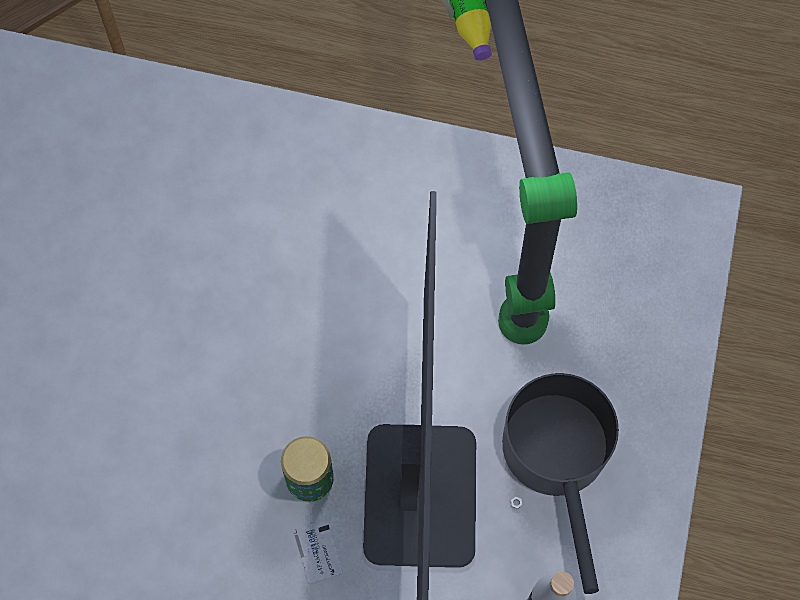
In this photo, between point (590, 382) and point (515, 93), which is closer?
point (515, 93)

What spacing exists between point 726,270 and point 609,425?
360mm

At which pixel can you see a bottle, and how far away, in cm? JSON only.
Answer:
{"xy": [474, 26], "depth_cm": 224.0}

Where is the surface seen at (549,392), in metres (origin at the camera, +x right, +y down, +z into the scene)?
(0.235, 0.146, 2.111)

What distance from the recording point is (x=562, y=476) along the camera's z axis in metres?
2.074

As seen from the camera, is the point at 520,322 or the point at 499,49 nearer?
the point at 499,49

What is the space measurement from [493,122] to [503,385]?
1.269m

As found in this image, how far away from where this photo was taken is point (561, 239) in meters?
2.231

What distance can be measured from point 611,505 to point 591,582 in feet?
0.641

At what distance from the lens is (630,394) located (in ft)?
6.986

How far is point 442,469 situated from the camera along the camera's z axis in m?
2.070

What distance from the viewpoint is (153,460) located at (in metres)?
2.083

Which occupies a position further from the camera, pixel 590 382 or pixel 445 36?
pixel 445 36

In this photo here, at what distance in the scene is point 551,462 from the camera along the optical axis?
81.97 inches

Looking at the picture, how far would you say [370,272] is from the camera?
220.6 cm

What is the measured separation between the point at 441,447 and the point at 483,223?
39.8cm

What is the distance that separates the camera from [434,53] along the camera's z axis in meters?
3.339

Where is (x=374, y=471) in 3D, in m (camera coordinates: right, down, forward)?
(-0.039, 0.265, 2.068)

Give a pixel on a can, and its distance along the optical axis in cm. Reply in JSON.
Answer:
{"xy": [307, 468], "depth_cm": 196.7}
